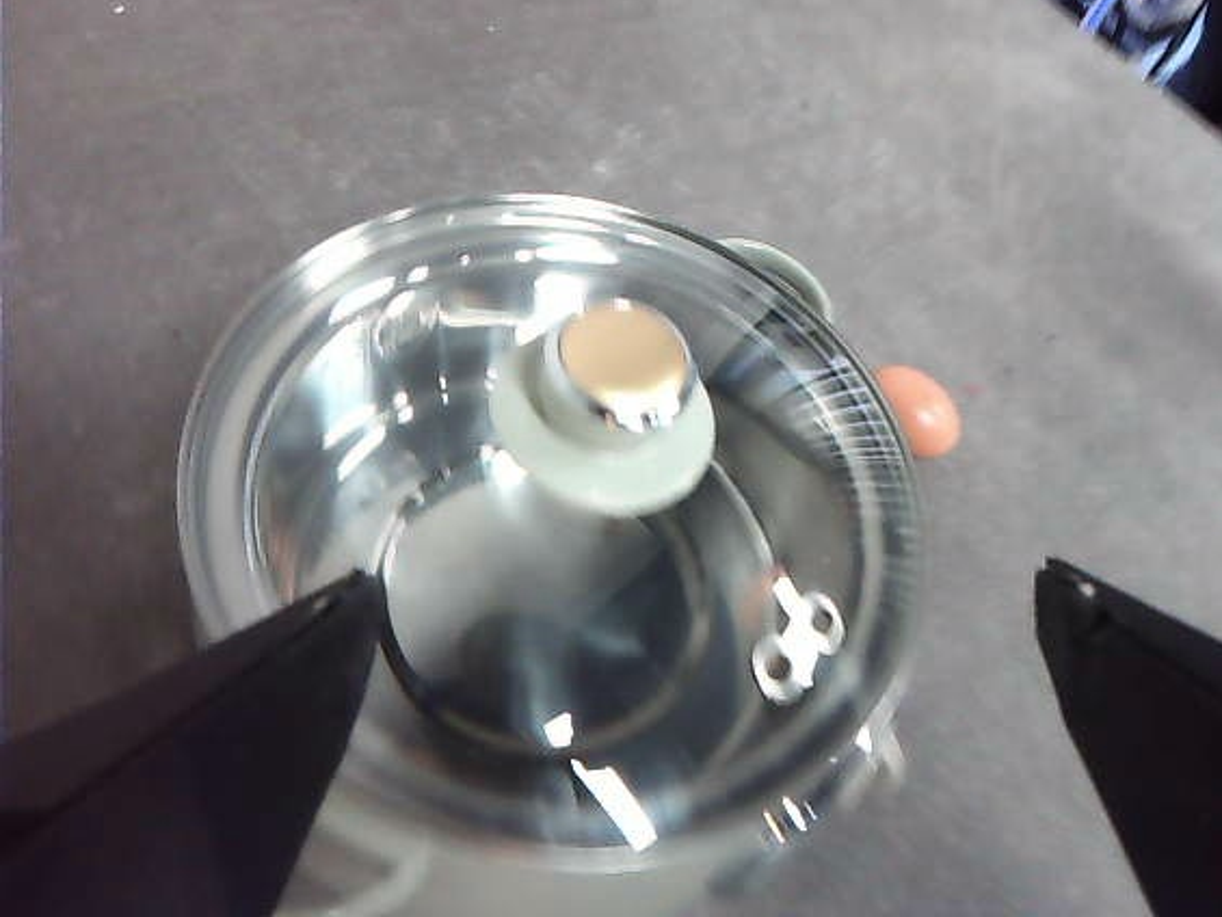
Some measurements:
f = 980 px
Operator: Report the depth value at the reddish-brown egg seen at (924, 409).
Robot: 53.1 centimeters
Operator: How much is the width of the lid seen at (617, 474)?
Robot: 23.7 centimeters
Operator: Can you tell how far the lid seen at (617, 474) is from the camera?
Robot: 28.9 centimeters
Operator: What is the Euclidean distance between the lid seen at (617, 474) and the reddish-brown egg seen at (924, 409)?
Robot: 28.3 centimeters
